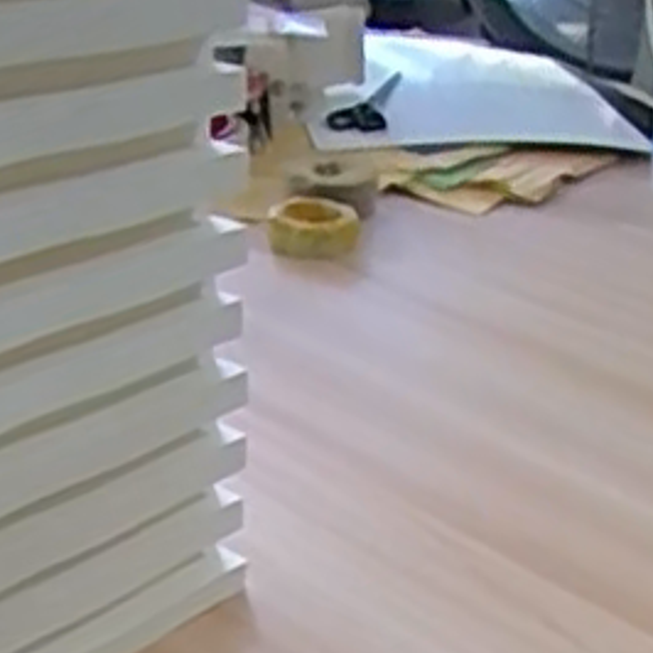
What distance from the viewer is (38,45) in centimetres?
49.1

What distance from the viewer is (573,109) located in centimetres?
136.3

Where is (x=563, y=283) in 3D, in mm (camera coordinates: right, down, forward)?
(163, -29, 963)

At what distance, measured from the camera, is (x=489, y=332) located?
88.4 centimetres

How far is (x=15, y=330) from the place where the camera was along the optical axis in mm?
509

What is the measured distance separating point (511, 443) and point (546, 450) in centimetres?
2.0

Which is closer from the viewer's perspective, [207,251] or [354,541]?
[207,251]

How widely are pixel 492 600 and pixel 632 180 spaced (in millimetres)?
634

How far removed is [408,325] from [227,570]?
30.5 cm

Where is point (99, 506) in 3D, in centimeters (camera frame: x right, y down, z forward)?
(-9.3, 7.4, 56.7)

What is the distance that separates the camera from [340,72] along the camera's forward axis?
1245 mm

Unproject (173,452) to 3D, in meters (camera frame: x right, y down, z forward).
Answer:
(-0.065, 0.053, 0.587)

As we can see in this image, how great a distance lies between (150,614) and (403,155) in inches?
24.61

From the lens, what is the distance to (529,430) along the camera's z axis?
0.773 metres

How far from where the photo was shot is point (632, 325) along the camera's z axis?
901mm

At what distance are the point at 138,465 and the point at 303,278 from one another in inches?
16.32

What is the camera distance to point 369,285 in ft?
3.151

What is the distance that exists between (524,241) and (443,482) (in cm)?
37.2

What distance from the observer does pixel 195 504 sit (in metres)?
0.609
